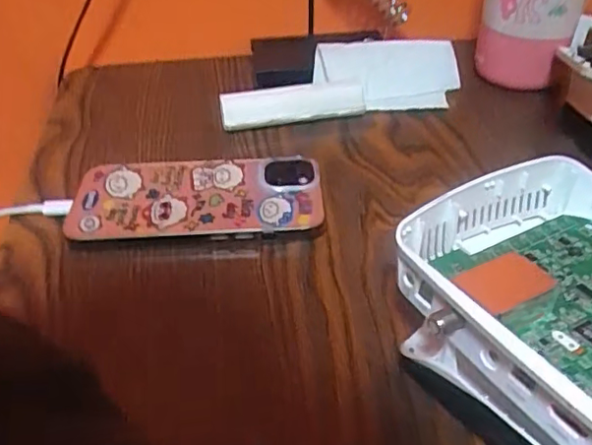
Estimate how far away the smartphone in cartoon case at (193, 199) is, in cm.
35.0
